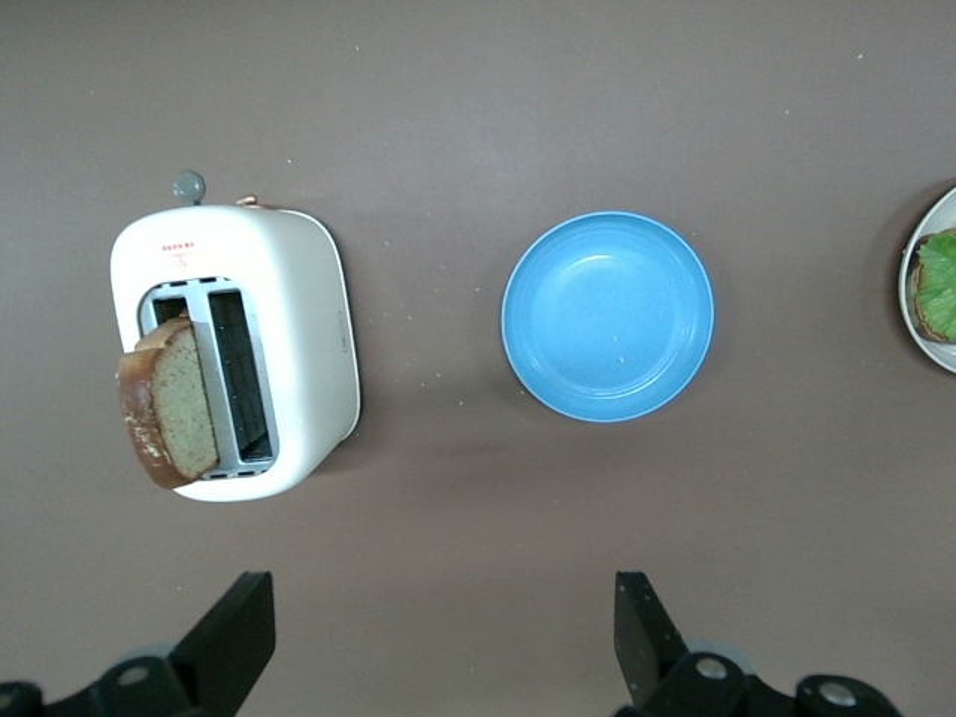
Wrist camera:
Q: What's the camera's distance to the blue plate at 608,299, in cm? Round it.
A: 56 cm
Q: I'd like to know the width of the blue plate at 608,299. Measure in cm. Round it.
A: 20 cm
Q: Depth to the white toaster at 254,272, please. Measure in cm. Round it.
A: 41 cm
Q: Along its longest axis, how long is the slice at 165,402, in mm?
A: 104 mm
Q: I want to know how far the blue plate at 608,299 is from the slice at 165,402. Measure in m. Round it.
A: 0.38 m
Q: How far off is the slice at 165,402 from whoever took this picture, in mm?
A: 373 mm
